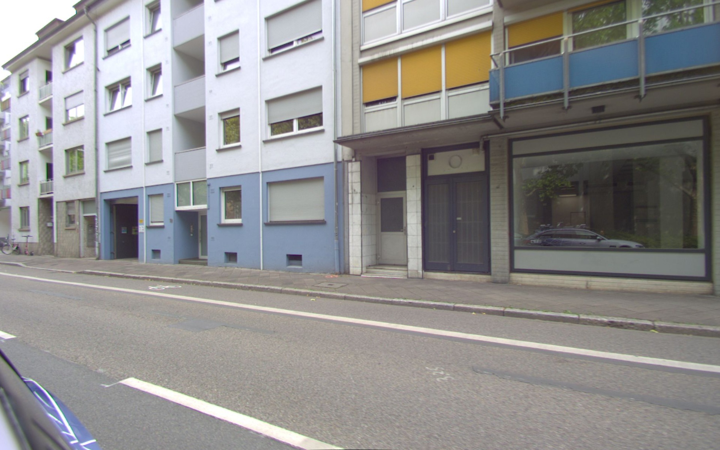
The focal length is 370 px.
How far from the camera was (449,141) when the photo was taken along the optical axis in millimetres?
9478

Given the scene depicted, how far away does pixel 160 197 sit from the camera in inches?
644

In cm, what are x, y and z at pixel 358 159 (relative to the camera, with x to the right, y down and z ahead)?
(11, -181, 1090)

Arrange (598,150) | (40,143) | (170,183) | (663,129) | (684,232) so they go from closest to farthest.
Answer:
(663,129), (598,150), (684,232), (170,183), (40,143)

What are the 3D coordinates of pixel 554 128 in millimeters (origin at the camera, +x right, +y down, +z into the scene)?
(4431, -2050, 8286)

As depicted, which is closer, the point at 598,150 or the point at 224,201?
the point at 598,150

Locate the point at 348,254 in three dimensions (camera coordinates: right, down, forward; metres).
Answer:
(-0.18, 0.89, 11.04)

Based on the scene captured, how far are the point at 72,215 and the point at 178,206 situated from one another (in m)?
9.47

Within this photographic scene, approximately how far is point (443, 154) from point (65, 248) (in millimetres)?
21897

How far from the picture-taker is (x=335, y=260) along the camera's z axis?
1120 cm

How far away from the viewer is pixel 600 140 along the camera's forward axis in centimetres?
792

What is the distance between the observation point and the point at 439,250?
9676 millimetres

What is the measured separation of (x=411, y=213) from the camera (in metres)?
10.0

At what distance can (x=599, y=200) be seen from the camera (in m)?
19.5

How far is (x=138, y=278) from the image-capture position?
1282 centimetres

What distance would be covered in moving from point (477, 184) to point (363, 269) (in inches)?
155

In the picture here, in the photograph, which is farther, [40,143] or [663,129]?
[40,143]

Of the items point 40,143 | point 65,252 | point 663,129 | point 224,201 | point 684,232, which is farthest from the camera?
point 40,143

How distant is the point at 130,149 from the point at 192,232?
5.24m

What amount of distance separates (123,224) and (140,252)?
12.8 ft

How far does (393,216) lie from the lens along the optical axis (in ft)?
37.2

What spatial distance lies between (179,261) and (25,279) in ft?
16.4

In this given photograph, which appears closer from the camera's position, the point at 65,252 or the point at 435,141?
the point at 435,141
